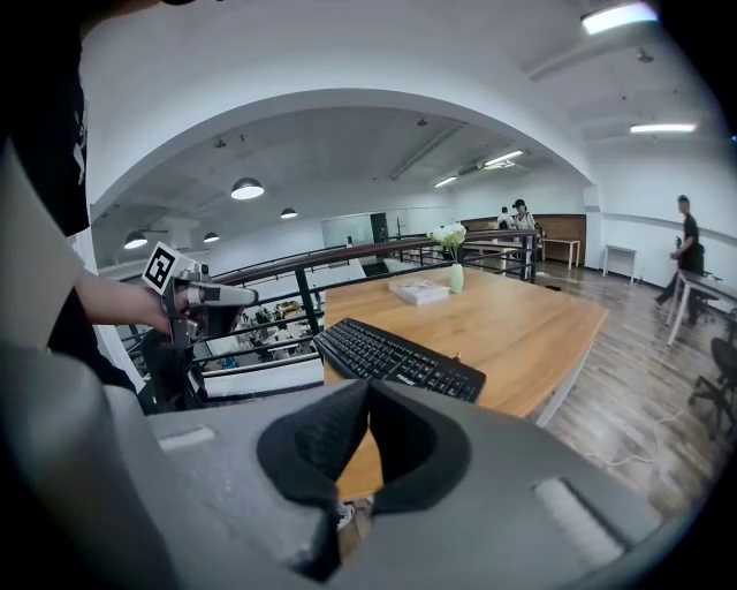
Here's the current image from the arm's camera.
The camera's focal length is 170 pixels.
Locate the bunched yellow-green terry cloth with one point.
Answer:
I can't spot any bunched yellow-green terry cloth.
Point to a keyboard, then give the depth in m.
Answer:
(397,356), 0.4 m
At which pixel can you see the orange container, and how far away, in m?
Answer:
I can't find the orange container in this picture.
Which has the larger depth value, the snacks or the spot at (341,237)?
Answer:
I can't spot any snacks.
